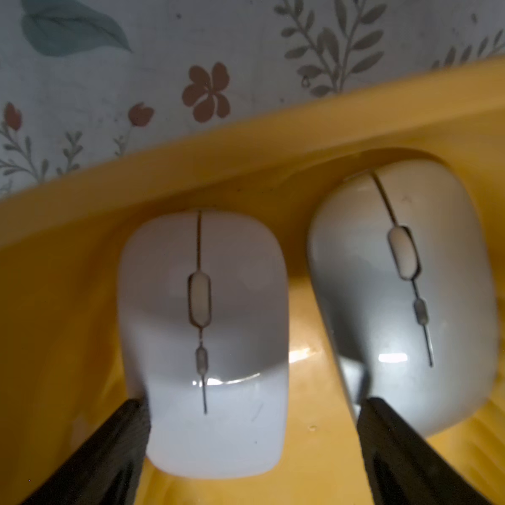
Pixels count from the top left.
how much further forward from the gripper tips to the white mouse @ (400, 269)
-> 0.012 metres
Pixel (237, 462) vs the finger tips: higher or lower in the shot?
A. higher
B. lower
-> B
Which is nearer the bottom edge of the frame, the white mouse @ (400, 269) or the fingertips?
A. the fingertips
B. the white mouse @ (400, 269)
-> A
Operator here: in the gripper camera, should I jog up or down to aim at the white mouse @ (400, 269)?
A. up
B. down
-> A
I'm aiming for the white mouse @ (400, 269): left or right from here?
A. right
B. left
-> A
